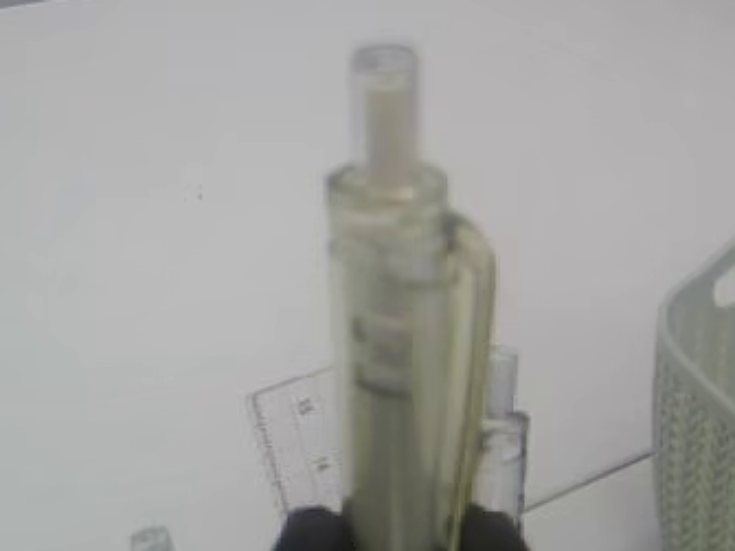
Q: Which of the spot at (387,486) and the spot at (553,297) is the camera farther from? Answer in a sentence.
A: Between the spot at (553,297) and the spot at (387,486), the one that lies farther from the camera is the spot at (553,297).
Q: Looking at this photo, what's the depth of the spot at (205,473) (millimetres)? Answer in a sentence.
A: Seen from the camera, the spot at (205,473) lies at a depth of 363 mm.
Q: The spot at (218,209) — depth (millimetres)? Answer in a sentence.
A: In this image, the depth of the spot at (218,209) is roughly 522 mm.
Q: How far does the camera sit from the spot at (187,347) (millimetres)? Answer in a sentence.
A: The distance from the camera to the spot at (187,347) is 425 mm.
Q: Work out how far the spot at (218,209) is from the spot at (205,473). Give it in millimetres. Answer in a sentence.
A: In the real scene, the spot at (218,209) and the spot at (205,473) are separated by 188 mm, point to point.
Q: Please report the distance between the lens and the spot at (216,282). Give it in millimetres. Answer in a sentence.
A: The estimated depth of the spot at (216,282) from the camera is 465 mm.
